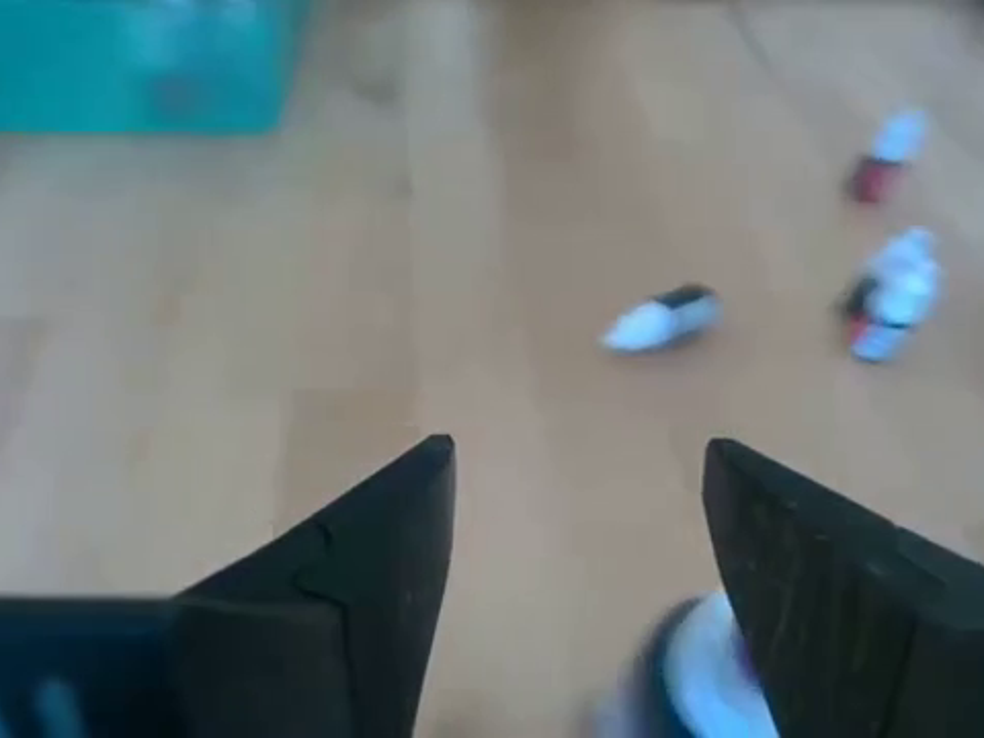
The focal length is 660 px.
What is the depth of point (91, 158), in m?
0.328
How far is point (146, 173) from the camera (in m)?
0.324
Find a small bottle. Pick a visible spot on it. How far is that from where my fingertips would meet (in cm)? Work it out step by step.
Where the fingertips would meet: at (578, 476), depth ~ 10.9 cm
Small bottle: at (898, 304), depth ~ 26.0 cm
Ahead = object depth - fingertip depth = 26.0 - 10.9 = 15.1 cm
Right of the fingertips ~ 14.2 cm
Down from the fingertips ~ -4.2 cm
Total distance = sqrt(ahead**2 + right**2 + down**2) = sqrt(15.1**2 + 14.2**2 + (-4.2)**2) = 21.1 cm
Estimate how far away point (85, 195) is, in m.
0.309
